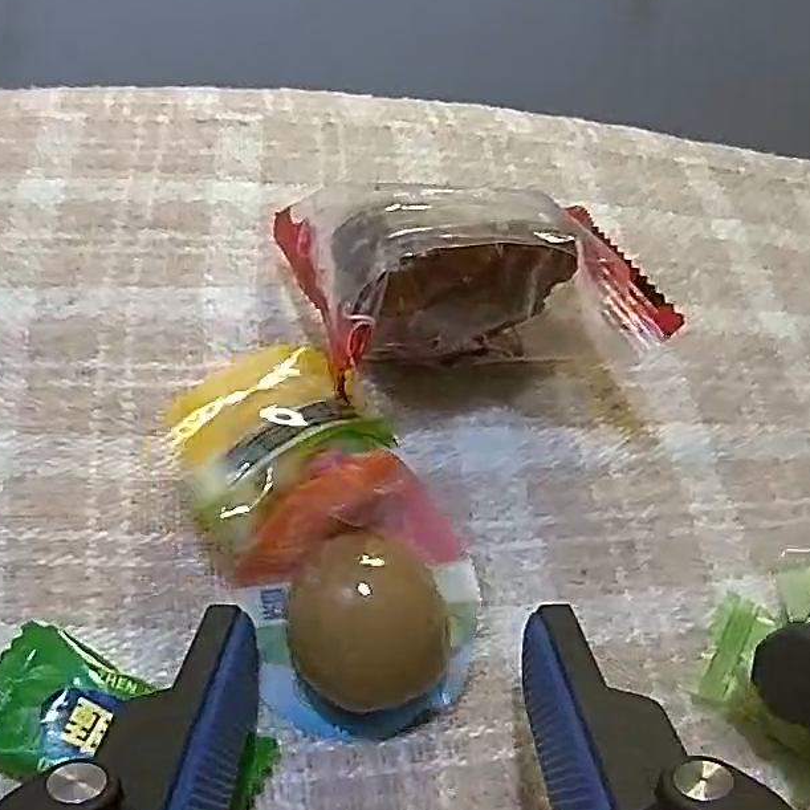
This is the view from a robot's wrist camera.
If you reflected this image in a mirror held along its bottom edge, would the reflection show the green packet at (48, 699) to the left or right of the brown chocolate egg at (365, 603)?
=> left
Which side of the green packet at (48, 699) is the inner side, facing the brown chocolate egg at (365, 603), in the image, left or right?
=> right
